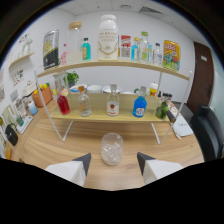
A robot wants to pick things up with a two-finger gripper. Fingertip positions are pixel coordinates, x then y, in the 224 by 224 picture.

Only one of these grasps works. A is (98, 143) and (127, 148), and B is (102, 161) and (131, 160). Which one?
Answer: A

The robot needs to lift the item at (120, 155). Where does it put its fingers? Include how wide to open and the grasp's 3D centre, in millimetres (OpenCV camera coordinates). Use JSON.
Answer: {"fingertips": [[98, 145], [126, 146]], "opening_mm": 83, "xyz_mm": [1, 101, 250]}

